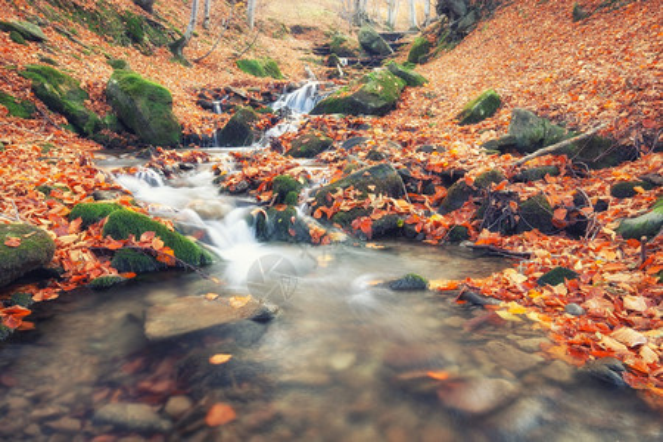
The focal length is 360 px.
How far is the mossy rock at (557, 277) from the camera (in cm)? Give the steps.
Endpoints: (537, 284), (573, 270)
Actual span ≈ 36.7 cm
Span in the image = √((573 - 537)² + (284 - 270)²) = 39 px
Depth = focal length · actual span / span in the image = 360 · 36.7 / 39 = 338.8 cm
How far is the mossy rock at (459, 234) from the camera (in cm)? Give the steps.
Endpoints: (446, 235), (469, 235)
Actual span ≈ 34.1 cm
Span in the image = 469 - 446 = 23 px
Depth = focal length · actual span / span in the image = 360 · 34.1 / 23 = 533.7 cm
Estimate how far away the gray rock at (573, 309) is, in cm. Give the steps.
Endpoints: (565, 305), (584, 313)
Actual span ≈ 17.1 cm
Span in the image = √((584 - 565)² + (313 - 305)²) = 21 px
Depth = focal length · actual span / span in the image = 360 · 17.1 / 21 = 293.1 cm
